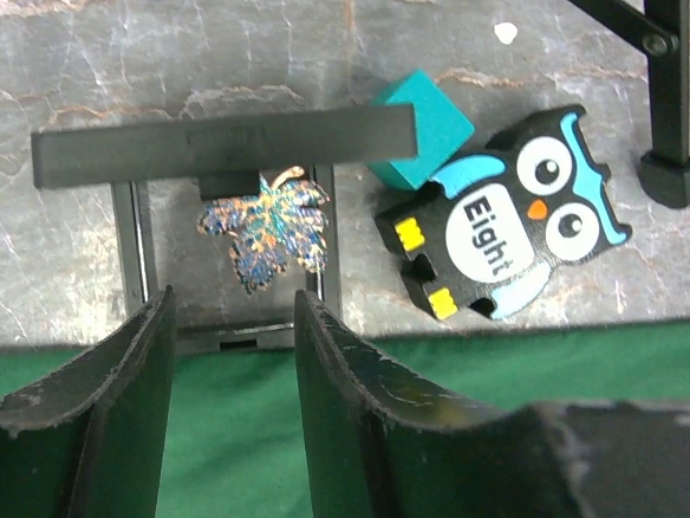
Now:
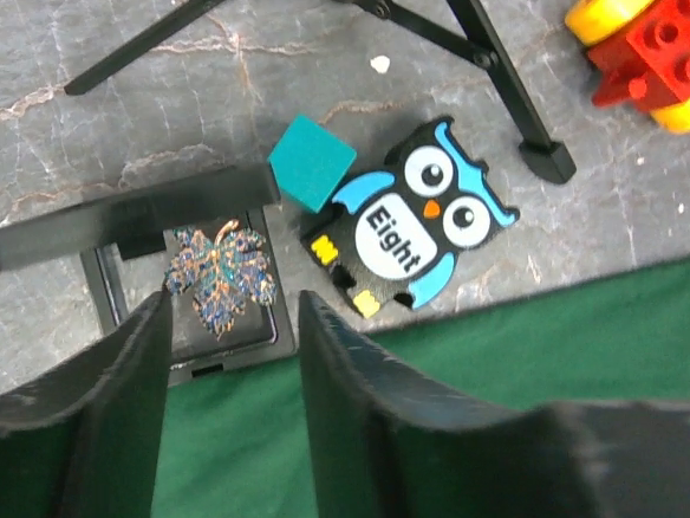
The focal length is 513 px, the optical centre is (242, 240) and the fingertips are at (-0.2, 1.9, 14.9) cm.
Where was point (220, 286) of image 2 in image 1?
[266, 238]
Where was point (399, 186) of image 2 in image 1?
[508, 177]
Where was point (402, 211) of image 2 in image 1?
[505, 205]
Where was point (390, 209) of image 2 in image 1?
[492, 202]
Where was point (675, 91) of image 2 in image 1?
out of view
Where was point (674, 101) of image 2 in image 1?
out of view
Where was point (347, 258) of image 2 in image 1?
[433, 248]
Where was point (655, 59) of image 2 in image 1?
out of view
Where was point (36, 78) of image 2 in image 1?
out of view
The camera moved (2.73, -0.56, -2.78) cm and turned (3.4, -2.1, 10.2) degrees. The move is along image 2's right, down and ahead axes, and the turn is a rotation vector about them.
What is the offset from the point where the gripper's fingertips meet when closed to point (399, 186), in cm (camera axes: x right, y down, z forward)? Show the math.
Match in image 1: (508, 177)
Lens distortion: small
Corrected for the turn = (508, 177) rotated by (-3.4, 2.1, -10.2) degrees = (517, 158)
Parallax in x = 517 − 399 = 118 px
Pixels from centre = 517 − 242 = 275 px
Depth = (focal length × move right − pixels from centre × move ahead) / parallax = (513 × 2.73 − 275 × (-2.78)) / 118 = (1400.49 − (-764.5)) / 118 = 2164.99 / 118 = 18.3 cm
Right of the camera = (x − centre x) × depth / focal length = (399 − 242) × 18.3 / 513 = 5.6 cm
Down from the camera = (y − centre y) × depth / focal length = (186 − 240) × 18.3 / 513 = -1.9 cm
Offset = (right, down, depth) − fingertips = (5.6, -1.9, 18.3) − (-0.2, 1.9, 14.9) = (5.8, -3.8, 3.4) cm
Between the fingers? no
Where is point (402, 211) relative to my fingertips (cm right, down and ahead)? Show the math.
Match in image 1: (505, 205)
Lens distortion: small
Corrected for the turn = (505, 205) rotated by (-3.4, 2.1, -10.2) degrees = (520, 187)
Parallax in x = 520 − 402 = 118 px
Pixels from centre = 520 − 242 = 278 px
Depth = (focal length × move right − pixels from centre × move ahead) / parallax = (513 × 2.73 − 278 × (-2.78)) / 118 = (1400.49 − (-772.84)) / 118 = 2173.33 / 118 = 18.4 cm
Right of the camera = (x − centre x) × depth / focal length = (402 − 242) × 18.4 / 513 = 5.7 cm
Down from the camera = (y − centre y) × depth / focal length = (211 − 240) × 18.4 / 513 = -1.0 cm
Offset = (right, down, depth) − fingertips = (5.7, -1.0, 18.4) − (-0.2, 1.9, 14.9) = (5.9, -2.9, 3.5) cm
Between the fingers? no
